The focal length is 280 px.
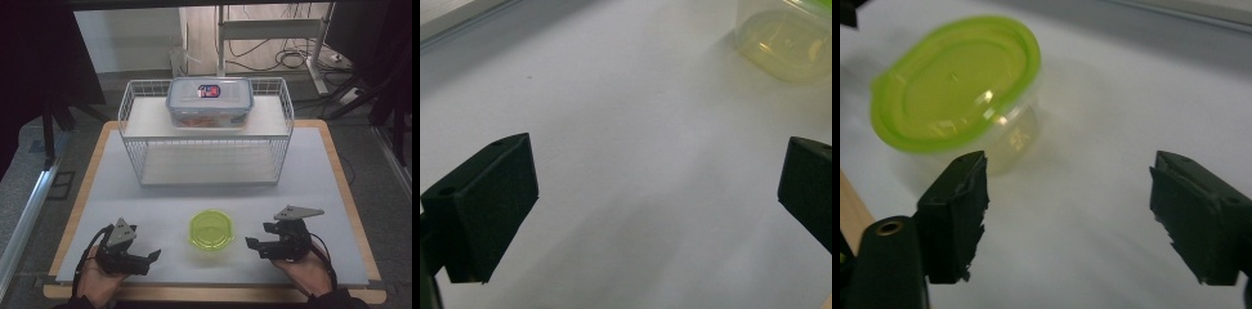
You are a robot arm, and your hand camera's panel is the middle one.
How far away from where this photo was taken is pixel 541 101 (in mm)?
170

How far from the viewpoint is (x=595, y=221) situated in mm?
134

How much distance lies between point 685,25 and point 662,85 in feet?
0.201

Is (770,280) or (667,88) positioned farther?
(667,88)

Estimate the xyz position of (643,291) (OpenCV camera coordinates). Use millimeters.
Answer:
(8, 59, 119)

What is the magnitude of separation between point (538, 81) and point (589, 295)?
127 millimetres

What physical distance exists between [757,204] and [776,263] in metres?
0.028

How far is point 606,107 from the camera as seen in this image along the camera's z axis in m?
0.167

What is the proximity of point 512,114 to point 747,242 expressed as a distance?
0.145m

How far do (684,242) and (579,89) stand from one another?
0.356 feet

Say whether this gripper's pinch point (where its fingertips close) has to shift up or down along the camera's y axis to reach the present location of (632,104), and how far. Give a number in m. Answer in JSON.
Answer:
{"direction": "up", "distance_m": 0.036}

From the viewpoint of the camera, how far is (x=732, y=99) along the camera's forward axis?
0.548 feet

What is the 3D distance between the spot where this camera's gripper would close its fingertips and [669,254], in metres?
0.041

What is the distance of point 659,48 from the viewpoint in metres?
0.189

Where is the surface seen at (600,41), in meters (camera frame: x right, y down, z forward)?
(-0.017, -0.078, 0.194)

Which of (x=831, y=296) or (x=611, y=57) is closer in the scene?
(x=831, y=296)

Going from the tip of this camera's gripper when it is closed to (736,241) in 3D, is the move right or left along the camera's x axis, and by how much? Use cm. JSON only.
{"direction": "right", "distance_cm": 3.6}

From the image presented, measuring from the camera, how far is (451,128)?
0.163m

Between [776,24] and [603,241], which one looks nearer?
[603,241]

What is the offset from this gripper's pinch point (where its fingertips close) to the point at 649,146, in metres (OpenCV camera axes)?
(-0.002, -0.011, 0.041)

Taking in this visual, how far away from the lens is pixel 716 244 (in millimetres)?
127

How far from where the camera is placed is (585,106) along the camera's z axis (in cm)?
16.7

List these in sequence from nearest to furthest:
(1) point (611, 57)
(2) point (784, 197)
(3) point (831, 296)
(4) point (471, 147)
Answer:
(2) point (784, 197) < (3) point (831, 296) < (4) point (471, 147) < (1) point (611, 57)

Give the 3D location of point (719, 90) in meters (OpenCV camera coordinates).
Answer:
(0.058, -0.040, 0.171)

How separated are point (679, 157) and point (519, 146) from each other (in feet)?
0.288

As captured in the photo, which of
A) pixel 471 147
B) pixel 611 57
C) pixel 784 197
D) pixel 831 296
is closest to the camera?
pixel 784 197

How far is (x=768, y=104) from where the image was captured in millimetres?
165
